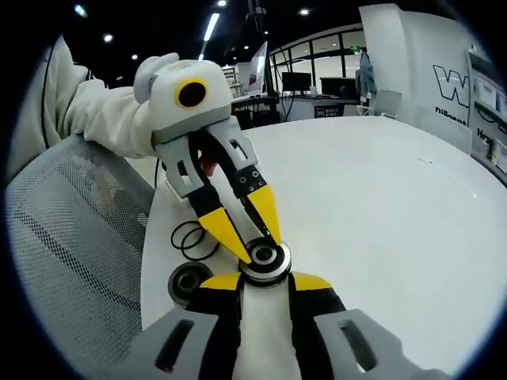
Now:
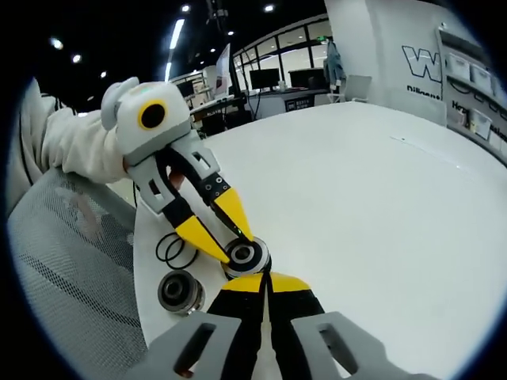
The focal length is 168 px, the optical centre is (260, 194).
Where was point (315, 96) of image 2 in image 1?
[345, 106]
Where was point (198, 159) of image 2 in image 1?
[235, 148]
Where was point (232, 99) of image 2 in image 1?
[265, 97]
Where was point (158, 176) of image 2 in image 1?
[189, 159]
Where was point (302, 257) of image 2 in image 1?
[329, 265]
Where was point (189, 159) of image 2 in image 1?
[226, 146]
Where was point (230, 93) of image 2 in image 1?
[263, 90]
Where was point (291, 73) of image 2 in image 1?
[322, 79]
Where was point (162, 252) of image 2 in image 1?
[177, 239]
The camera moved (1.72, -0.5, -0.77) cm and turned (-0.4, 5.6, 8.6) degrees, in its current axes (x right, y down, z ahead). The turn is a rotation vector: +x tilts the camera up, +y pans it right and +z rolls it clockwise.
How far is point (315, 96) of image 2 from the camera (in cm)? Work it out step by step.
Match in image 1: (345, 106)
Lens distortion: too large to triangulate
Depth ≈ 189.1 cm
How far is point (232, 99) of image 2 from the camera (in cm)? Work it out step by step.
Match in image 1: (265, 97)
Lens distortion: too large to triangulate
Depth ≈ 62.2 cm
